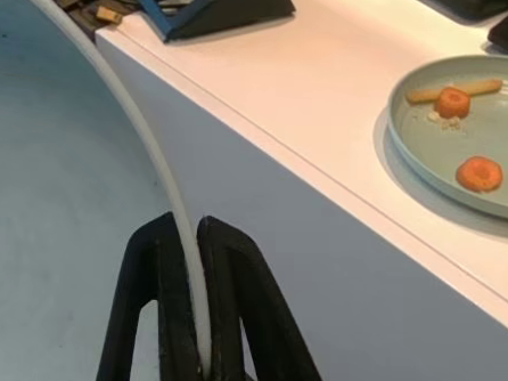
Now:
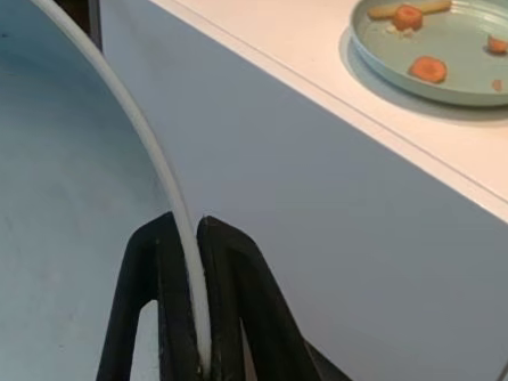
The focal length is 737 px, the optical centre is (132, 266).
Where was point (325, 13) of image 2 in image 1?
[354, 92]
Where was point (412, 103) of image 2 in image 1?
[459, 214]
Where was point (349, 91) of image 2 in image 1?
[384, 197]
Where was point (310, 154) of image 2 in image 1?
[338, 266]
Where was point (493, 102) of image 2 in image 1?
out of view
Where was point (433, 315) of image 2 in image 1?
out of view
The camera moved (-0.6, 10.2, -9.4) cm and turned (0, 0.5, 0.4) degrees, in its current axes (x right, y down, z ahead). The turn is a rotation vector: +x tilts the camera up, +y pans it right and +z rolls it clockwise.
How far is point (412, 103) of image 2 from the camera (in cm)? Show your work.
In image 1: (459, 214)
Lens distortion: small
Corrected for the turn = (459, 214) rotated by (0, -0.5, -0.4) degrees = (451, 212)
Parallax in y = 212 - 103 = 109 px
Pixels from centre = 212 - 266 = -54 px
Depth = (focal length * move down - pixels from centre * move ahead) / parallax = (737 * 10.2 - (-54) * (-9.4)) / 109 = (7517.4 - 507.6) / 109 = 7009.8 / 109 = 64.3 cm
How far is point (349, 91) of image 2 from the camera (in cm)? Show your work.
In image 1: (384, 197)
Lens distortion: small
Corrected for the turn = (384, 197) rotated by (0, -0.5, -0.4) degrees = (376, 195)
Parallax in y = 195 - 91 = 104 px
Pixels from centre = 195 - 266 = -71 px
Depth = (focal length * move down - pixels from centre * move ahead) / parallax = (737 * 10.2 - (-71) * (-9.4)) / 104 = (7517.4 - 667.4) / 104 = 6850 / 104 = 65.9 cm
